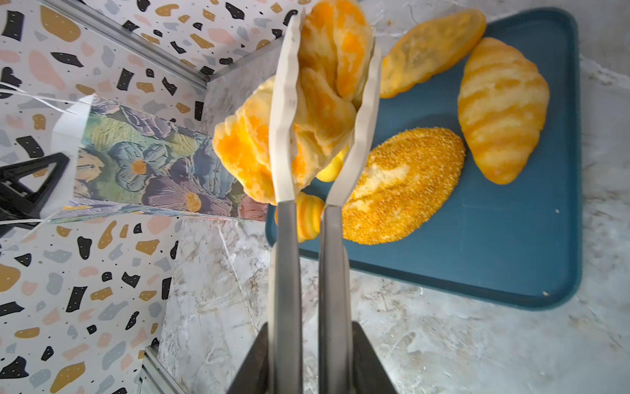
sensor-to-spot at x=499, y=360 distance	231 millimetres
front-most of the spot at x=558, y=180, the spot at x=439, y=26	The spot at x=558, y=180
the spot at x=149, y=381 z-depth	622 millimetres
proximity winner the spot at x=128, y=100 vs the spot at x=550, y=25	The spot at x=550, y=25
the spot at x=60, y=348 depth	547 millimetres
straight-line distance the spot at x=439, y=26 to the spot at x=128, y=100	716 millimetres
